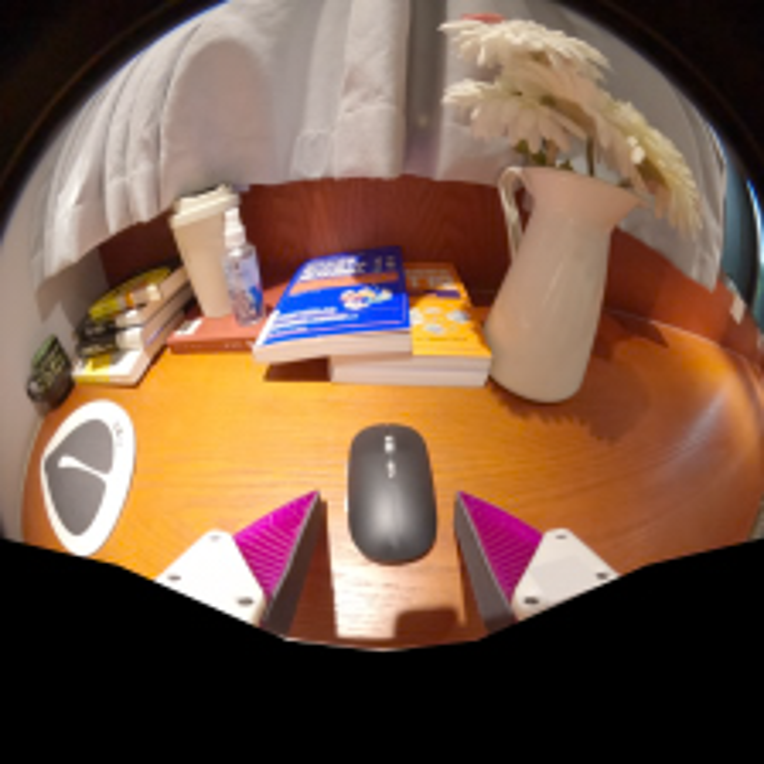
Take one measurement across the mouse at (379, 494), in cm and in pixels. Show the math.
Physical span ≈ 5.3 cm
Endpoints: (349, 494), (431, 494)
Apparent span = 431 − 349 = 82 px
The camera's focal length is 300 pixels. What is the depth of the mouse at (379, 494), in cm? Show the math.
Distance from the camera = focal length × physical span ÷ apparent span = 300 × 5.3 ÷ 82 = 19.4 cm
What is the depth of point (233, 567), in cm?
7.6
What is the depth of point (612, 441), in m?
0.23
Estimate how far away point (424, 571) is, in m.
0.16
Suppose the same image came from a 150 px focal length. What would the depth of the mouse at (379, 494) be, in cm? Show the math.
Distance from the camera = focal length × physical span ÷ apparent span = 150 × 5.3 ÷ 82 = 9.7 cm
